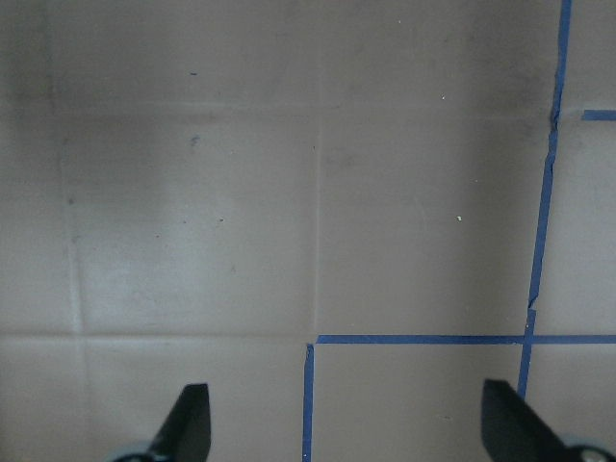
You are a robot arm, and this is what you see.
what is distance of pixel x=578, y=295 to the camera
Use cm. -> 48.1
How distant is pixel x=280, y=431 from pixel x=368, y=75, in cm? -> 39.3
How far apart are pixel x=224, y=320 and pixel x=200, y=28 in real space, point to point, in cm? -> 29.0
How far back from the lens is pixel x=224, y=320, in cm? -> 47.6
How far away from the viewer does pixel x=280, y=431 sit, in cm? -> 50.5
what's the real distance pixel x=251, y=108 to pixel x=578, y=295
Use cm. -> 39.7
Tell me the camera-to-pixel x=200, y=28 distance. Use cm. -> 41.8
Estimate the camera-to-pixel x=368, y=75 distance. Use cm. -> 43.0
